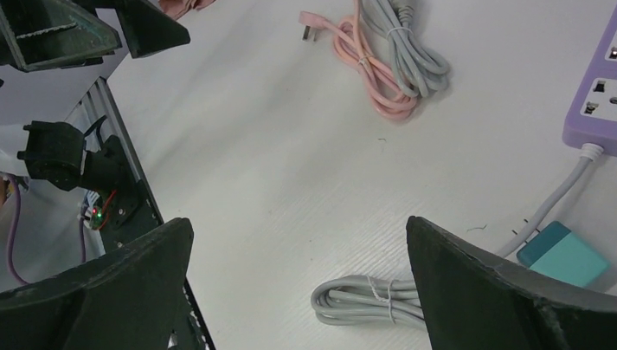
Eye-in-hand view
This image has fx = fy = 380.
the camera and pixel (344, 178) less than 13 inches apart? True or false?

false

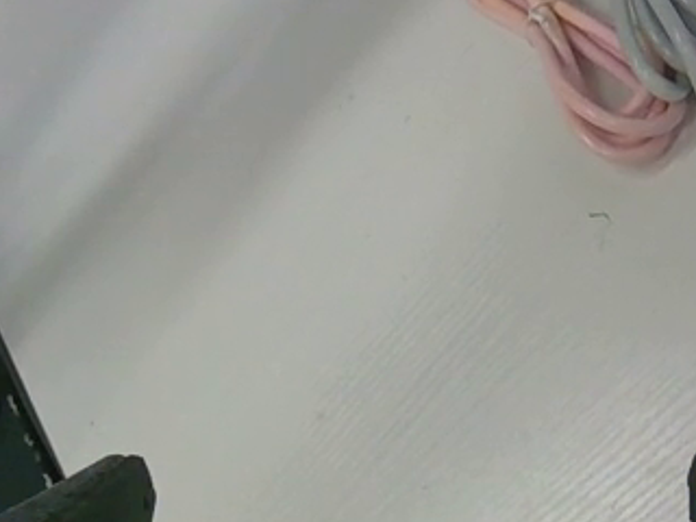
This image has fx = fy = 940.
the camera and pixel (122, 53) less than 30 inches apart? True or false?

true

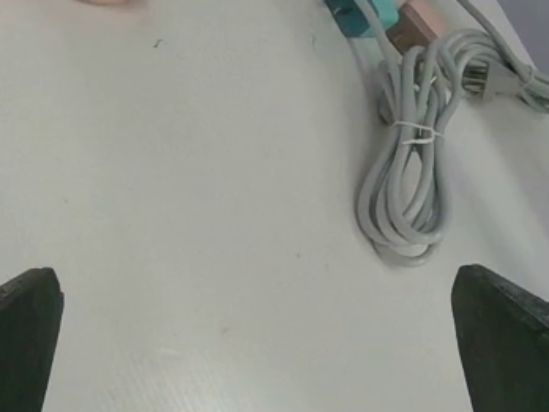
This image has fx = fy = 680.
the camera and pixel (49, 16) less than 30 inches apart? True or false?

true

